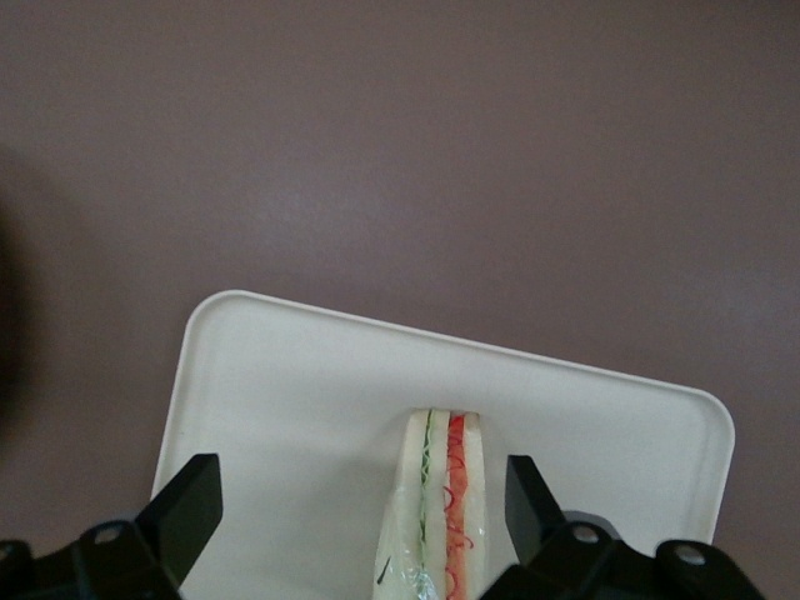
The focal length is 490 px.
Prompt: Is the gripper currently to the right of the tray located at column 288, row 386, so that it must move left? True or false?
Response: true

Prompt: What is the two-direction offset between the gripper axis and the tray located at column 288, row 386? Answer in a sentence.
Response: The in-plane displacement from the gripper axis to the tray located at column 288, row 386 amounts to 6.5 centimeters to the left and 3.0 centimeters down.

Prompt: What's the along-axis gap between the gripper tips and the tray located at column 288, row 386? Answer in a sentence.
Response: Counting only the direction the gripper points, the tray located at column 288, row 386 is ahead of the jaw tips by 16.4 centimeters.

